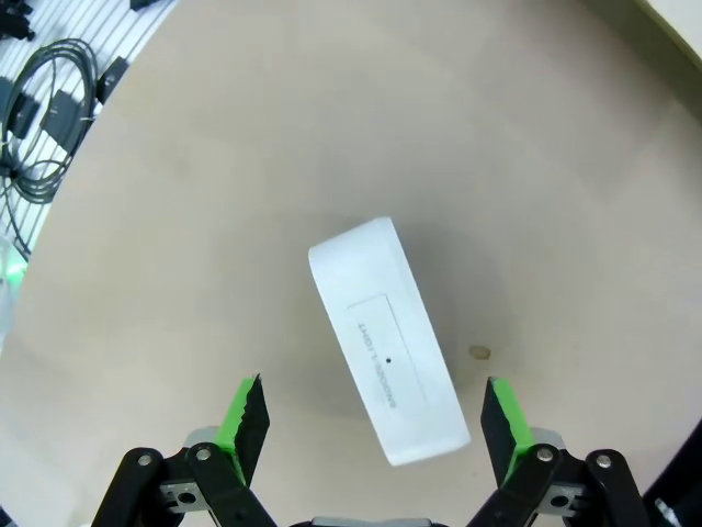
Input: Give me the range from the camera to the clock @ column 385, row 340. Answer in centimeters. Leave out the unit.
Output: 19.5
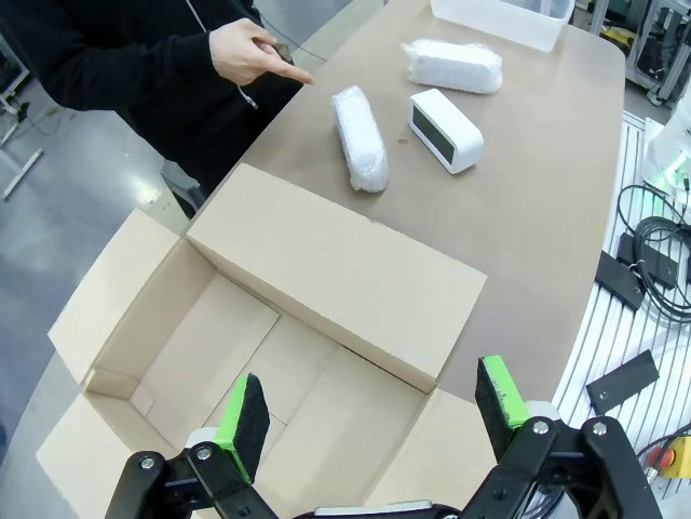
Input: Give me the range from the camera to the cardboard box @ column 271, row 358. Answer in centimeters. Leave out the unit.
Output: 49.2
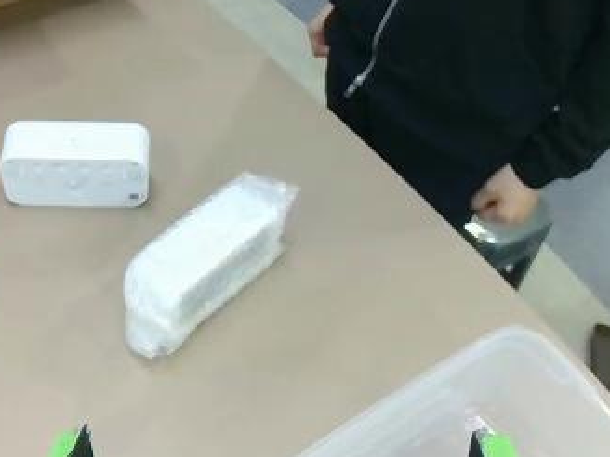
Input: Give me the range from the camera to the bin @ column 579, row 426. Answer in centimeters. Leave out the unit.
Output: 47.9
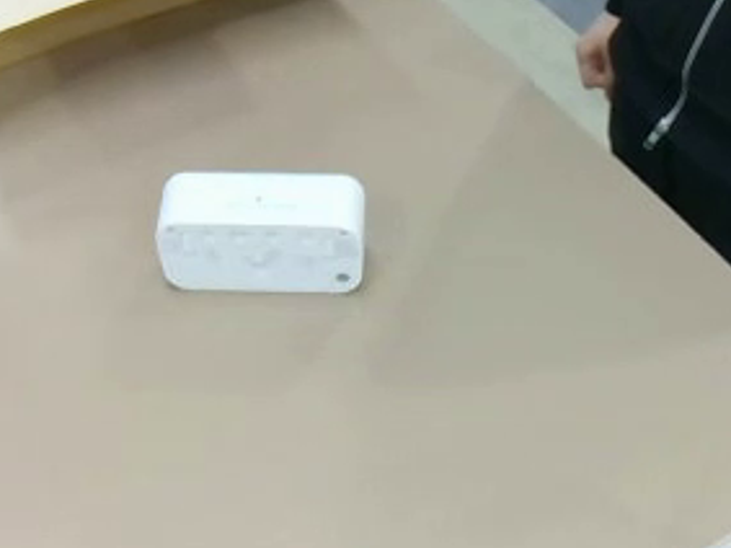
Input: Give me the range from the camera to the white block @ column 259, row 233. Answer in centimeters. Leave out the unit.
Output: 60.0
